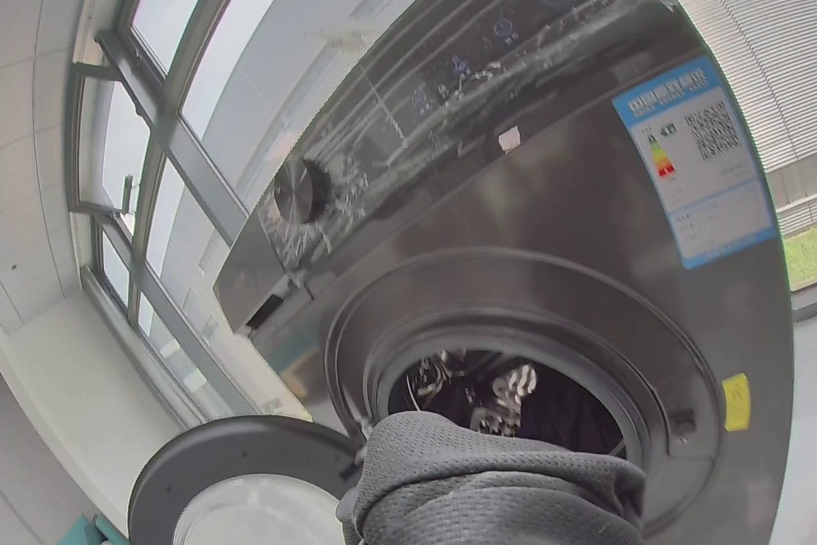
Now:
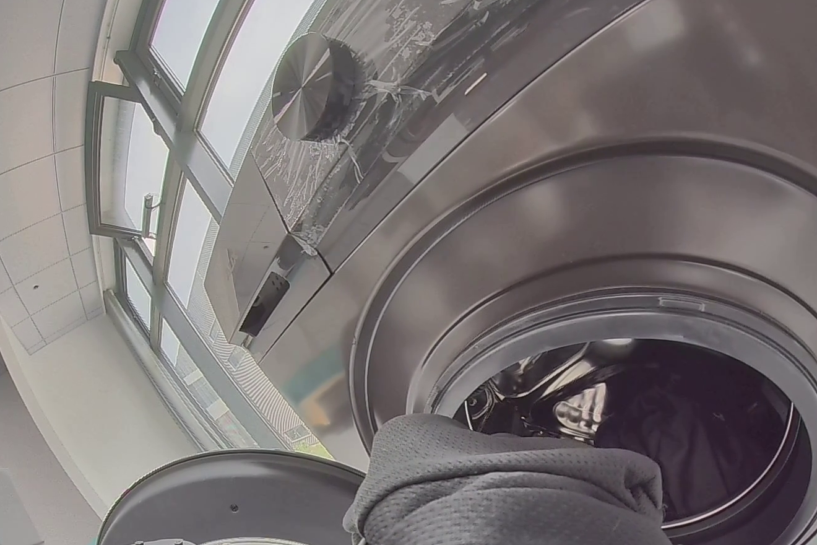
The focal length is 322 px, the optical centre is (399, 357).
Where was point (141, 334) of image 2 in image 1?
[118, 309]
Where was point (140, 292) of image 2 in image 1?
[117, 268]
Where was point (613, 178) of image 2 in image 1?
[466, 267]
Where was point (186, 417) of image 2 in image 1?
[163, 389]
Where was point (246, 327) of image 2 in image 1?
[250, 323]
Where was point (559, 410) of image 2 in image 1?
[498, 385]
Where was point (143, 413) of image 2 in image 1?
[122, 387]
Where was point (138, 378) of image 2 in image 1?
[116, 352]
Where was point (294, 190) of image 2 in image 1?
[289, 248]
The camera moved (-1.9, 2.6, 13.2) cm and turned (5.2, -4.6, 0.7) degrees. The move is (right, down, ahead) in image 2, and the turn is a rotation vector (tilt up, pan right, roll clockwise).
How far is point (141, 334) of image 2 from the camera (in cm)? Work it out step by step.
In image 1: (118, 309)
Lens distortion: too large to triangulate
Depth by eye ≈ 312.9 cm
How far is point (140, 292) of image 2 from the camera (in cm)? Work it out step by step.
In image 1: (117, 268)
Lens distortion: too large to triangulate
Depth by eye ≈ 274.1 cm
